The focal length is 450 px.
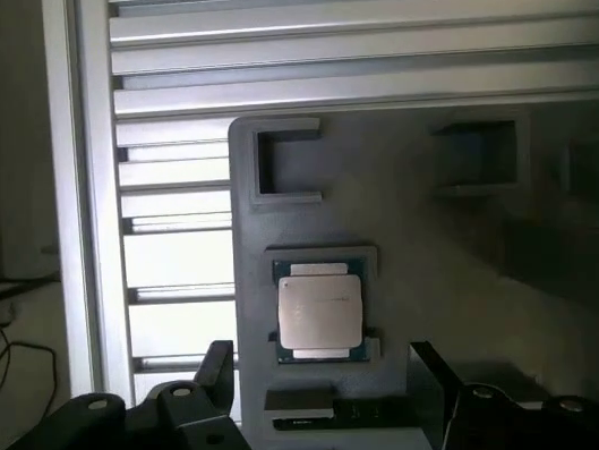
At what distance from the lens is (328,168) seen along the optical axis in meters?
0.232

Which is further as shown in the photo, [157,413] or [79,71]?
[79,71]

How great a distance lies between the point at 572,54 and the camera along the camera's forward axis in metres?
0.237

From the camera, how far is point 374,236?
234 millimetres

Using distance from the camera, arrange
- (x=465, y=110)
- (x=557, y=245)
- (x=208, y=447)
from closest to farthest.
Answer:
1. (x=208, y=447)
2. (x=557, y=245)
3. (x=465, y=110)

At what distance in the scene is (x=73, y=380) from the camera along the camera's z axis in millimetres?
243

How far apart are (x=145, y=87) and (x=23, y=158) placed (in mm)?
987

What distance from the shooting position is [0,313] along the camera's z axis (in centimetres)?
106.9

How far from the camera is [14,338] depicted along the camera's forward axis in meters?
1.084

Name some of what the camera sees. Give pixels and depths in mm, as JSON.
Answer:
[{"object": "cpu", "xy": [319, 311], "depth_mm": 222}, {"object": "grey fixture plate", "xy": [458, 278], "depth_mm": 236}]

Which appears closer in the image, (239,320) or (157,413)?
(157,413)

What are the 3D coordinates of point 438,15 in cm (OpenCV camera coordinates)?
(7.4, -11.1, 23.4)

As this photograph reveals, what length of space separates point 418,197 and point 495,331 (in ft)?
0.269

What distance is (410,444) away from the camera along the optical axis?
23.8 centimetres

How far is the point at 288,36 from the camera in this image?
236mm

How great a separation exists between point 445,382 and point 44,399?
1.250 m

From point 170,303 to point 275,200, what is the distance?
9.5cm

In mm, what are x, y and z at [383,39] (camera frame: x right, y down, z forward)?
(45, -99, 235)
